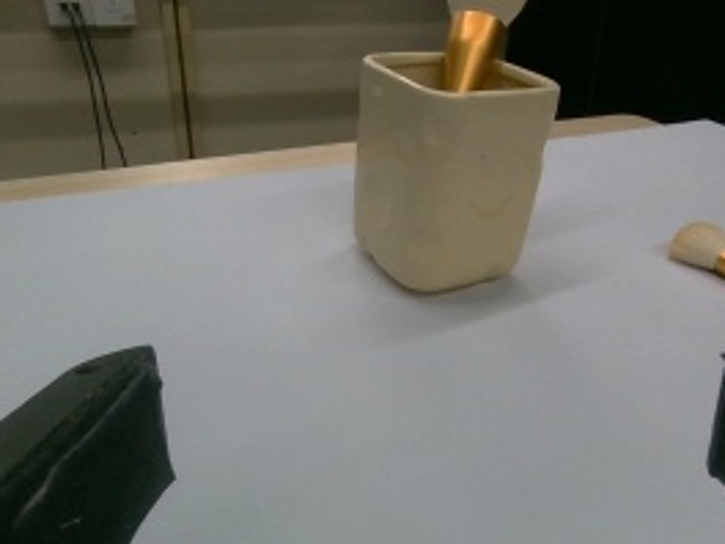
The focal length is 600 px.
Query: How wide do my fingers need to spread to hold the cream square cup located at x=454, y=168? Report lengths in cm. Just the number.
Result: 9.5
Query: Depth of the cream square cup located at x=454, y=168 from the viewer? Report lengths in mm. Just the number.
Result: 279
